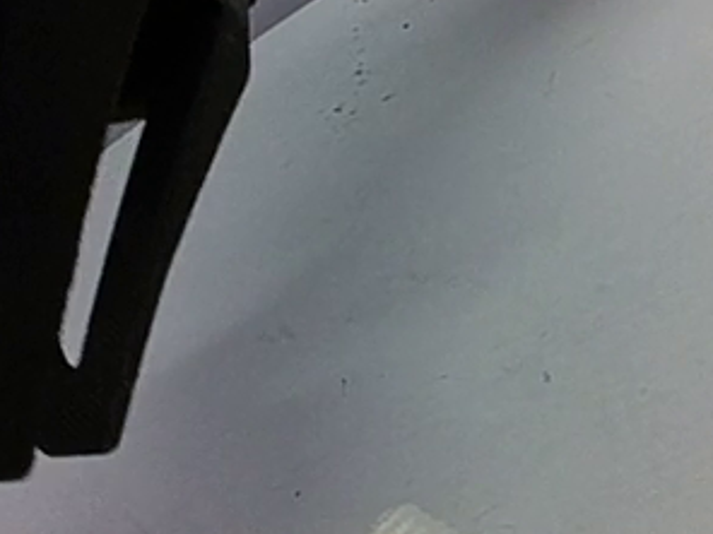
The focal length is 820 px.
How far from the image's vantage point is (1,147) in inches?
3.73

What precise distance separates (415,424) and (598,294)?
67 millimetres

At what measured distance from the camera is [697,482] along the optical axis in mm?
174

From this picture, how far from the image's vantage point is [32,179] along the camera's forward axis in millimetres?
95

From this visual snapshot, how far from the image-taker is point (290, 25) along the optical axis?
522 millimetres

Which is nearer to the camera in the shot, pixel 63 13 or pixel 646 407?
pixel 63 13

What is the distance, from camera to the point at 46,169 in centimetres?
9.5

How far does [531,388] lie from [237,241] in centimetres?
19.6

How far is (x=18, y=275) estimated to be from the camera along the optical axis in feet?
0.321

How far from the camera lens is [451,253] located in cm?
28.1

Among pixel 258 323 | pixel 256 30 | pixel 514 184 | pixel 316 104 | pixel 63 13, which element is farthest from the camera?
pixel 256 30

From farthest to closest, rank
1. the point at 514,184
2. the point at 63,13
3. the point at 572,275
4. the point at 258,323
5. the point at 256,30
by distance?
the point at 256,30
the point at 258,323
the point at 514,184
the point at 572,275
the point at 63,13

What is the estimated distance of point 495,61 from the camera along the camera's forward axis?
339mm

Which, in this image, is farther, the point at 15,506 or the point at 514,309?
the point at 15,506

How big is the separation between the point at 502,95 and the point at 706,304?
0.480 feet

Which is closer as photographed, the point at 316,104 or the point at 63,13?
the point at 63,13

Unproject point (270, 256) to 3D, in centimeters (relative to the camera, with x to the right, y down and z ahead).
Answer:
(-3.7, -0.5, 35.7)

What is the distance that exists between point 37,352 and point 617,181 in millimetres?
199

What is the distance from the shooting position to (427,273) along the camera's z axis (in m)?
0.283

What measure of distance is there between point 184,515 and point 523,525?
0.460ft

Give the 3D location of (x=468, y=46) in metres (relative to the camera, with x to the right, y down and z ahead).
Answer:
(0.050, -0.100, 0.360)

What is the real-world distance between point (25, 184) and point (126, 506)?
0.248 m

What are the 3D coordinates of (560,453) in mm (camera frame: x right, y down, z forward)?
(52, 49, 205)
